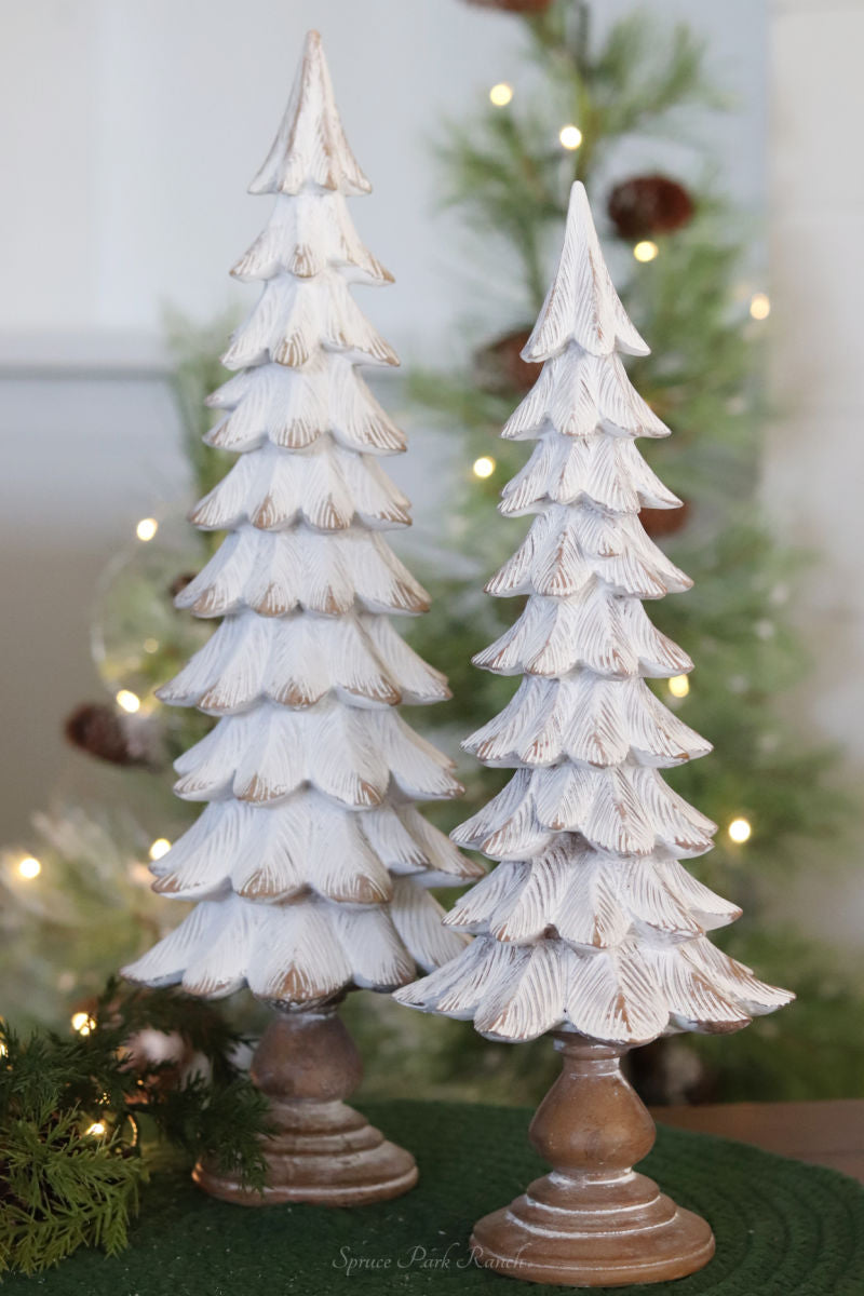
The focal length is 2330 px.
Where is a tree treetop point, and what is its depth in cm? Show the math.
Location: (582, 297)
Edges: (578, 180), (584, 350)
Span in pixels = √((584 - 578)² + (350 - 180)²) = 170 px
Actual span ≈ 5.5 cm
Depth = focal length · actual span / span in pixels = 2330 · 5.5 / 170 = 75.4 cm
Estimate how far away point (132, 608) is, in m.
1.178
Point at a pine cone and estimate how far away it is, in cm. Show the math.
Location: (112, 734)
Edges: (66, 719), (160, 751)
Span in pixels = √((160 - 66)² + (751 - 719)²) = 99 px
Actual span ≈ 5.0 cm
Depth = focal length · actual span / span in pixels = 2330 · 5.0 / 99 = 117.7 cm
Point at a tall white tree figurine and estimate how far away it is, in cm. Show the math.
Location: (306, 686)
Edges: (306, 41), (306, 1193)
Span in pixels = 1193 - 41 = 1152 px
Actual span ≈ 40.5 cm
Depth = focal length · actual span / span in pixels = 2330 · 40.5 / 1152 = 81.9 cm
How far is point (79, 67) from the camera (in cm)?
138.3
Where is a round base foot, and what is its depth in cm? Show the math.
Location: (592, 1233)
Edges: (473, 1233), (712, 1237)
Span in pixels = √((712 - 473)² + (1237 - 1233)²) = 239 px
Actual span ≈ 7.7 cm
Depth = focal length · actual span / span in pixels = 2330 · 7.7 / 239 = 75.1 cm
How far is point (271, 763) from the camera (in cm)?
80.8
